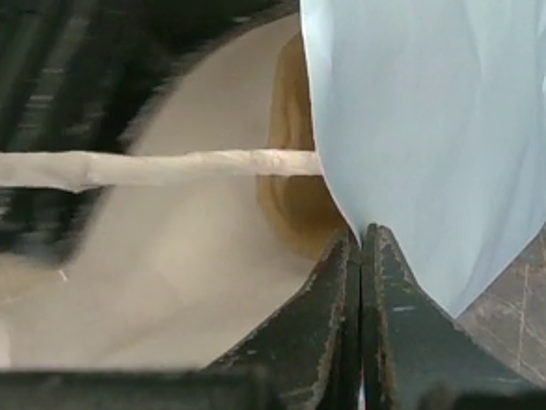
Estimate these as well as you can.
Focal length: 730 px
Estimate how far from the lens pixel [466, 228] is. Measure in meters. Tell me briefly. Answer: The distance between the lens and pixel [466, 228] is 0.208 meters.
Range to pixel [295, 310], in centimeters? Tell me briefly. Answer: Looking through the camera, pixel [295, 310] is about 10.2 centimeters away.
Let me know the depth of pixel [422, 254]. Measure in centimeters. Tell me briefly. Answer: The distance between the lens and pixel [422, 254] is 18.4 centimeters.
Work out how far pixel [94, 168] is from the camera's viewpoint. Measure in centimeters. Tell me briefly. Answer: Relative to the camera, pixel [94, 168] sits at a depth of 11.3 centimeters.
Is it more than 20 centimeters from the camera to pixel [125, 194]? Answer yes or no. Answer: yes
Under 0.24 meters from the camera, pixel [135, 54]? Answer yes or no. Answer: yes
